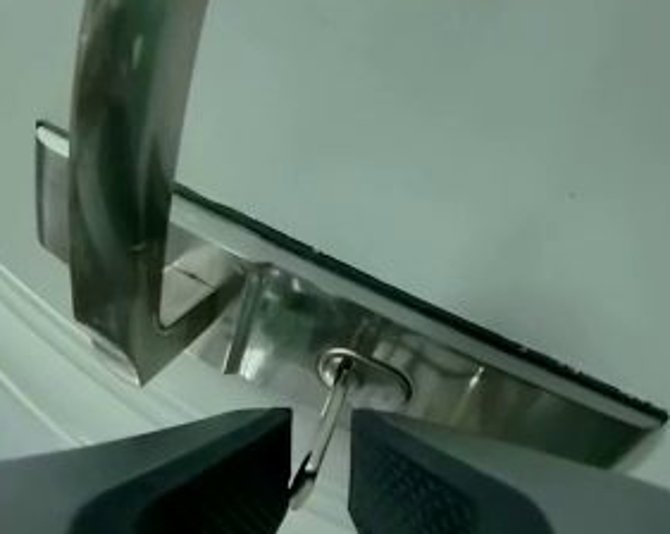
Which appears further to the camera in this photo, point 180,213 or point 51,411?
point 51,411

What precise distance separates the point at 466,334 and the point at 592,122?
8.2cm

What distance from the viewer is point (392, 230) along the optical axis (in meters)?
0.109

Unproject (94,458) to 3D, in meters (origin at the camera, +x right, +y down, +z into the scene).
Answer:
(-0.047, 0.039, 0.059)

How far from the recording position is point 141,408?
0.671 ft

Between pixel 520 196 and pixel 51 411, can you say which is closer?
pixel 520 196

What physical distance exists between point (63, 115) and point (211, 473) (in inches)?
6.62

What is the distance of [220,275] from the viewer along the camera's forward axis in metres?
0.137

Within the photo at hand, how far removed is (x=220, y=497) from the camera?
72 millimetres

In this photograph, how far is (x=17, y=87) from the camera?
0.141 meters

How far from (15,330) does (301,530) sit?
0.256 metres

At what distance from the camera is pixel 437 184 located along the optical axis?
0.099 meters

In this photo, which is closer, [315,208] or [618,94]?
[618,94]

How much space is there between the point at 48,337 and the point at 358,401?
0.745 ft

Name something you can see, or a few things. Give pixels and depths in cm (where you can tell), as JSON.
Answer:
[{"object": "handle", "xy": [127, 203], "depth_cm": 6.6}, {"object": "small key", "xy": [323, 432]}]

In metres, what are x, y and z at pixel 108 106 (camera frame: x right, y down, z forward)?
(-0.052, -0.036, 0.069)

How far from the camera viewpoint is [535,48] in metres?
0.075

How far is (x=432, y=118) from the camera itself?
0.091m
